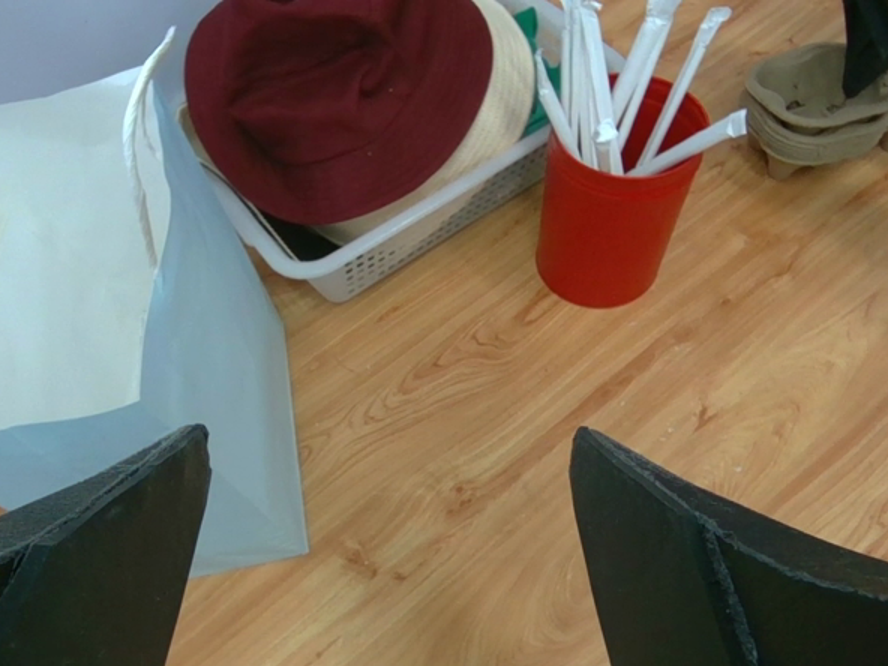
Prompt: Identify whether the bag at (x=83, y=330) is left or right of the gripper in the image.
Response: left

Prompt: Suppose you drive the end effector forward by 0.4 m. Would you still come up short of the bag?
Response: no

